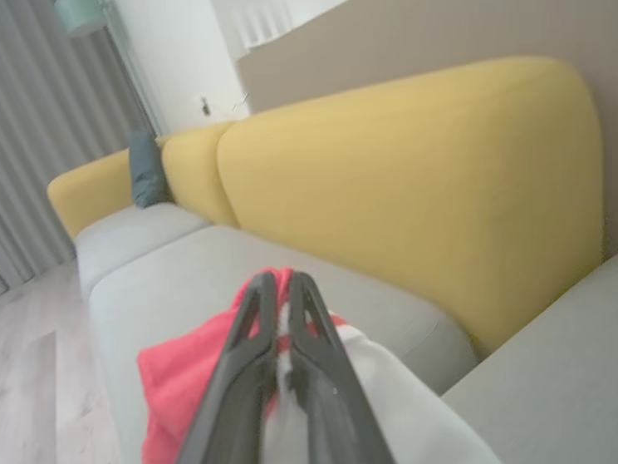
Given the point at (467, 296) and the point at (50, 62), the farther one from the lens is the point at (50, 62).
In terms of distance to the camera, between the point at (240, 254) and the point at (154, 160) the larger belongs to the point at (154, 160).
In this image, the depth of the point at (492, 90) is roughly 60.4 centimeters.
The straight-line distance between the point at (569, 130) and the point at (50, 62) is 347.7 centimeters.
Measured from the camera, the point at (383, 80) is 108.3 centimeters away.
Measured in 3D, the distance from the point at (240, 254) to the point at (467, 296) is 63.1 centimeters.
